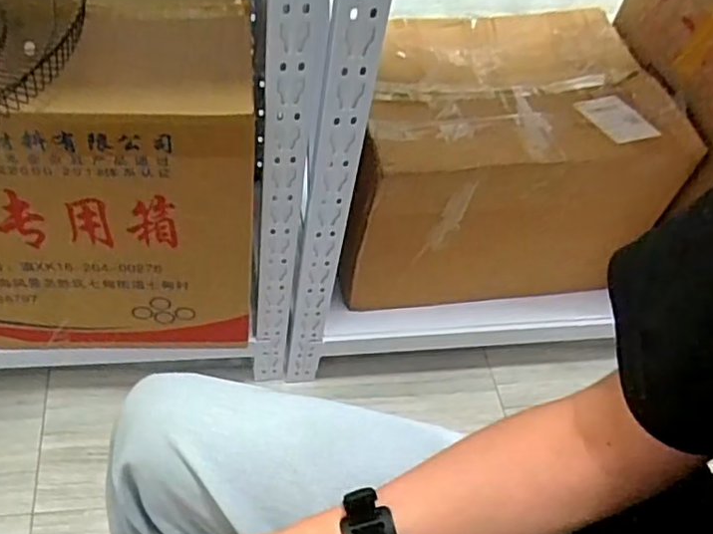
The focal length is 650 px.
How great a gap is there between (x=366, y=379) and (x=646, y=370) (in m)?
0.796

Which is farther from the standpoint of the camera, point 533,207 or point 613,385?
point 533,207

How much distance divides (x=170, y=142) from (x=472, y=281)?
22.89 inches

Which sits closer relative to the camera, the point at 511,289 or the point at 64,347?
the point at 64,347

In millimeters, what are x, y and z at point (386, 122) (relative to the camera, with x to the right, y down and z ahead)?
(37, -197, 928)

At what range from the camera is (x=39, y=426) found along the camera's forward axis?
1030 millimetres

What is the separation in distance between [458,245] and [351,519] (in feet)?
2.091

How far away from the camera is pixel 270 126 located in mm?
718

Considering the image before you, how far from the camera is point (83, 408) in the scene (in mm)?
1055

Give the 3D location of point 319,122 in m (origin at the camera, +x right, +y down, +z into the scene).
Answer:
(-0.042, -0.153, 0.709)

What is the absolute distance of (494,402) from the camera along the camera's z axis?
117.2 centimetres

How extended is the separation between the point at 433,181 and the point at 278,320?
0.314m

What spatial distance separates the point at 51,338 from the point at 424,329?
1.970ft

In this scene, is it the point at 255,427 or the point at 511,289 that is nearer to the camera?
the point at 255,427

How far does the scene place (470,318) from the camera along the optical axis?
1103 mm

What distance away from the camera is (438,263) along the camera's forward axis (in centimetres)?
103.8

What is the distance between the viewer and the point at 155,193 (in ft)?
2.435

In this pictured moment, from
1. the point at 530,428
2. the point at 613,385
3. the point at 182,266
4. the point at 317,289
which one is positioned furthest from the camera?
the point at 317,289

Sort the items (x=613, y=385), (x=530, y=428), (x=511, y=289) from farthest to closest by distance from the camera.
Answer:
1. (x=511, y=289)
2. (x=530, y=428)
3. (x=613, y=385)

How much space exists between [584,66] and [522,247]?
0.951 feet

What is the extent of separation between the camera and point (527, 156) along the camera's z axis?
0.901m

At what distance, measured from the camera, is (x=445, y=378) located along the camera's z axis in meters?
1.200

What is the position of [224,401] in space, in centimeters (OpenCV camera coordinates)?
(-10.6, 10.8, 50.4)
